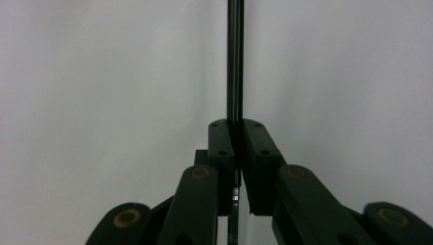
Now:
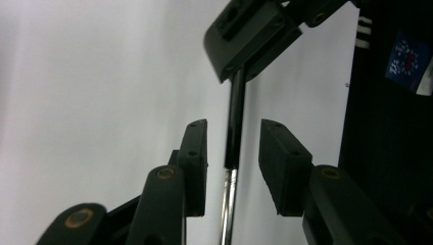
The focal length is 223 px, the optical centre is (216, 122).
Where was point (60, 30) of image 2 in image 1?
out of view
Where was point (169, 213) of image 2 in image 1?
on the gripper
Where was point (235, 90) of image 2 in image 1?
moved
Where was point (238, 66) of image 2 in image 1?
moved
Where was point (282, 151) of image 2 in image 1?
on the gripper
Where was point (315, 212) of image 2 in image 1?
on the gripper
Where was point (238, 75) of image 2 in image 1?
moved
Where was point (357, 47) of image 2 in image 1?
out of view
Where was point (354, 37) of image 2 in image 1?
out of view
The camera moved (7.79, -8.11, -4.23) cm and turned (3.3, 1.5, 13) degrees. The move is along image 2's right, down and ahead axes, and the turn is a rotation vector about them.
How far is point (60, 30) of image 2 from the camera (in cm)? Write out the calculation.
Match in image 1: out of view, so can't triangulate
Depth by eye ≈ 16.6 cm
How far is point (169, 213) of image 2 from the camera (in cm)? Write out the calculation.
Match in image 1: it moves with the camera, so can't triangulate
Depth by eye ≈ 5.4 cm
